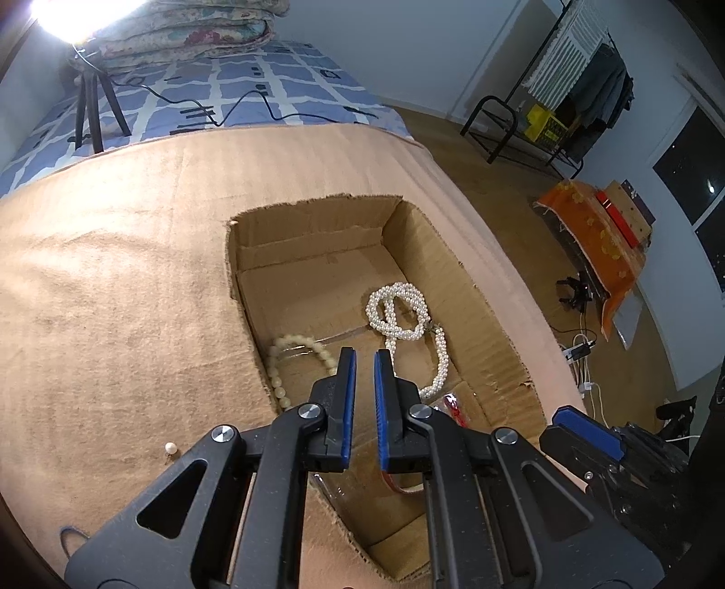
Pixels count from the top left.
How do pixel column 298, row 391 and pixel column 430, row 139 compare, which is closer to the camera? pixel column 298, row 391
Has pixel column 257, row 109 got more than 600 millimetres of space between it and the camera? No
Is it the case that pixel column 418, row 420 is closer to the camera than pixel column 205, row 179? Yes
